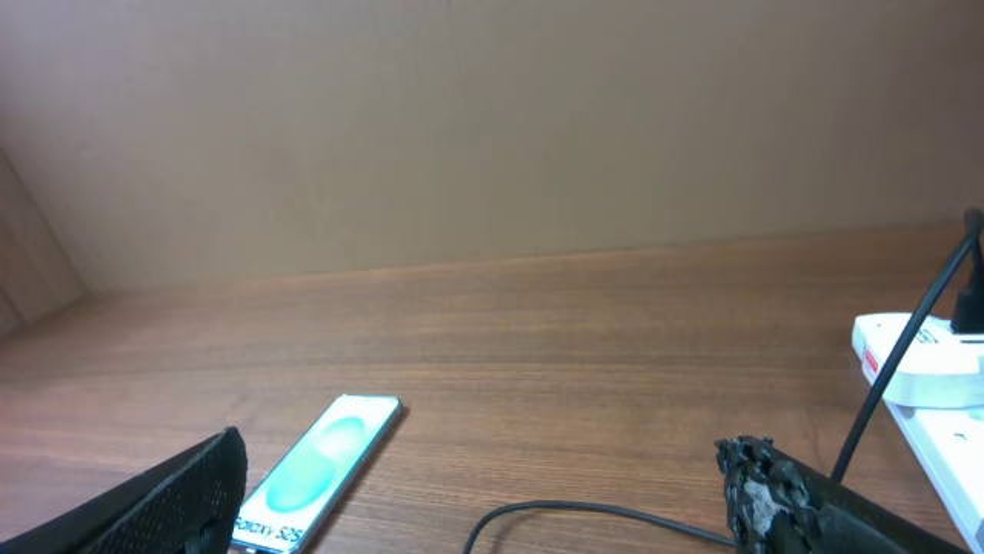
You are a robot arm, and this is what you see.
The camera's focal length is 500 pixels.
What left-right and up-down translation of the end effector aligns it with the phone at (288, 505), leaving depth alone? 137 millimeters left; 212 millimeters down
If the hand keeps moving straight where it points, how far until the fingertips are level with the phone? Approx. 170 millimeters
